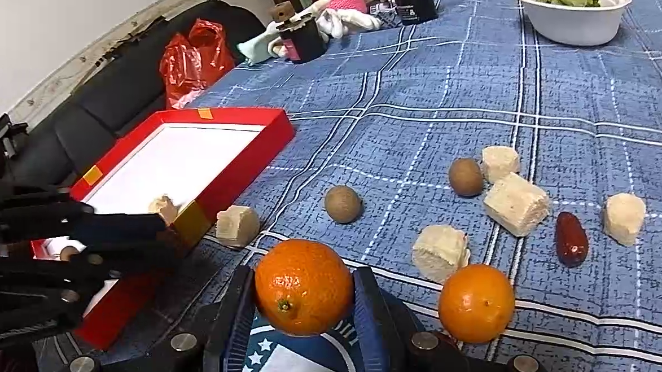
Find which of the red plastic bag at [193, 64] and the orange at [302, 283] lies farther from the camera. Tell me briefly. The red plastic bag is more distant.
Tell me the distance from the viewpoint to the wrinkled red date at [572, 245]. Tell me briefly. It's about 0.11 m away.
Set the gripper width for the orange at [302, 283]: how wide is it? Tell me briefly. Roughly 0.03 m.
